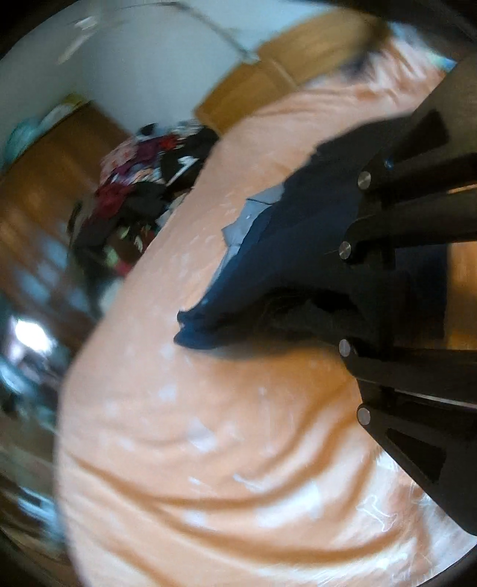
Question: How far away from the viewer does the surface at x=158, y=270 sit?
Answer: 54.0 cm

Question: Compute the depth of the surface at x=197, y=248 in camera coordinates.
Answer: 43.8 cm

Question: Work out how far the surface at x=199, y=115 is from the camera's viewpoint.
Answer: 122.1 cm

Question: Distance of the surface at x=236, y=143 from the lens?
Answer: 93.6 cm

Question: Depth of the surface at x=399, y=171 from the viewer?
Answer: 5.2 cm

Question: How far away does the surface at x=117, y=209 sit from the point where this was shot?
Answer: 116.7 cm

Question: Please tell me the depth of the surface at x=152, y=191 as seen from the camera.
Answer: 127.3 cm

